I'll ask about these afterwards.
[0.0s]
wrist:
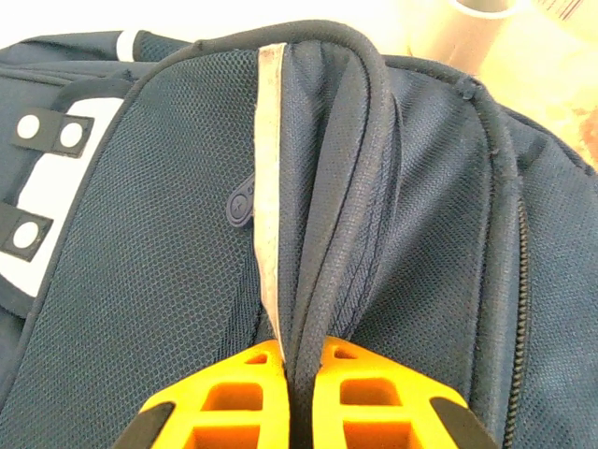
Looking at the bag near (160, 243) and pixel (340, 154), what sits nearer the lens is pixel (340, 154).
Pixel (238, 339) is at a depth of 0.105 m.
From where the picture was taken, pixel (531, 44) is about 0.378 m away.
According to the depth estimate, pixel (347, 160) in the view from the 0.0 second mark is 0.081 m from the camera.
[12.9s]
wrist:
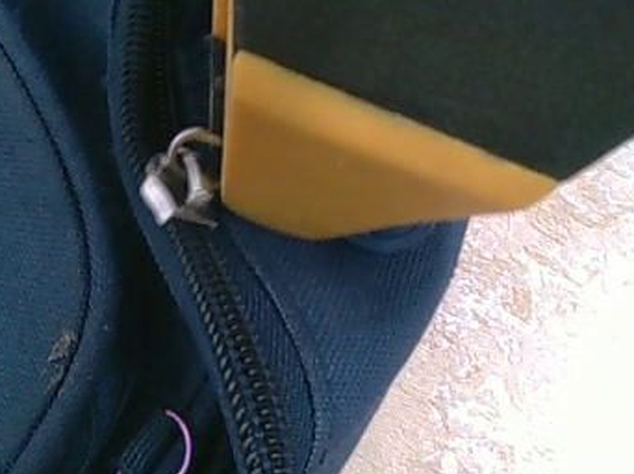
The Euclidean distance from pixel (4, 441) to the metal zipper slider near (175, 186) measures 0.045 m.
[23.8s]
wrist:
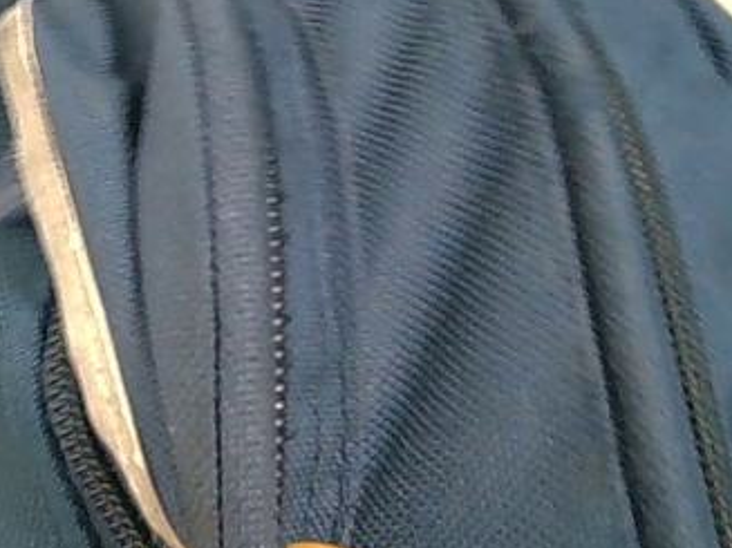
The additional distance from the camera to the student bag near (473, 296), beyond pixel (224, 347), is 0.021 m.
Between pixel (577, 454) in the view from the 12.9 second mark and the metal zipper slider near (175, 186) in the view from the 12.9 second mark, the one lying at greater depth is pixel (577, 454) in the view from the 12.9 second mark.
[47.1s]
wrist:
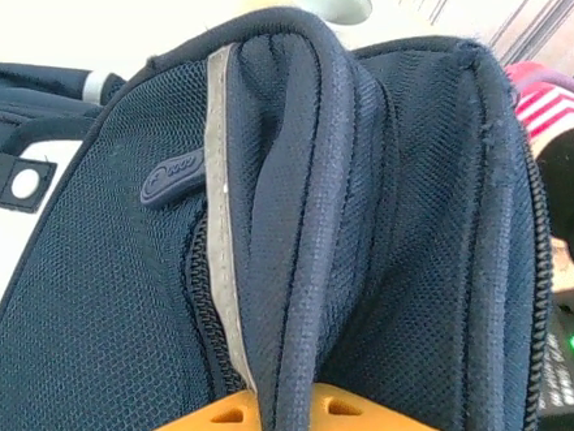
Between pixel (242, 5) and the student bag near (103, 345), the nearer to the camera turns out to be the student bag near (103, 345).
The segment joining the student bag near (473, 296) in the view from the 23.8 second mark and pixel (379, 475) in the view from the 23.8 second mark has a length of 0.023 m.
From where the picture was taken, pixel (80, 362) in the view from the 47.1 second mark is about 0.126 m away.
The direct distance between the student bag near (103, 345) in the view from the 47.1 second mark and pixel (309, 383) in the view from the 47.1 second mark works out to 0.074 m.
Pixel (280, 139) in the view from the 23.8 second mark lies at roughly 0.097 m from the camera.
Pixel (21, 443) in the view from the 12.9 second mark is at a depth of 0.099 m.
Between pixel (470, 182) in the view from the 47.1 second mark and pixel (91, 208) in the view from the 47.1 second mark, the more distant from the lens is pixel (91, 208) in the view from the 47.1 second mark.
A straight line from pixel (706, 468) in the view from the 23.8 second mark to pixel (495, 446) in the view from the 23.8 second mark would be 0.022 m long.
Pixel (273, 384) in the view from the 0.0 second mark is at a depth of 0.068 m.
